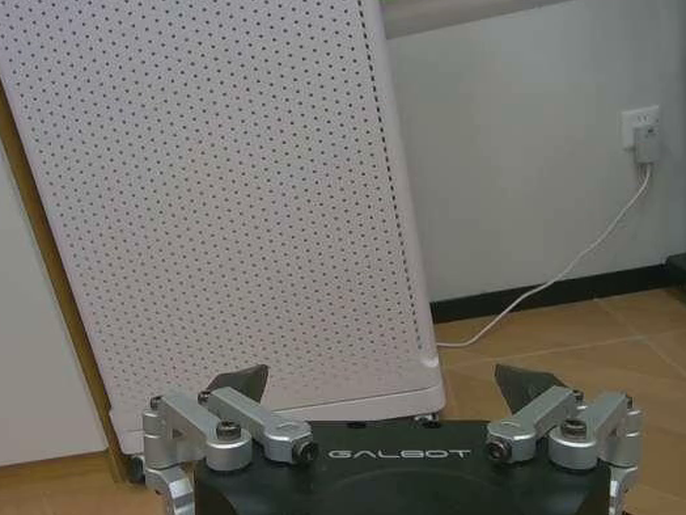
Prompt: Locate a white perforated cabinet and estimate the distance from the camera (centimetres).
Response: (198, 171), 75 cm

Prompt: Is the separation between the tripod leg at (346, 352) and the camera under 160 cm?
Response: Can't see any tripod leg.

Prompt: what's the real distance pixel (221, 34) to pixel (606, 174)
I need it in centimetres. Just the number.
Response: 92

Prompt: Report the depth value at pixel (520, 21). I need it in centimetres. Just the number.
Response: 111

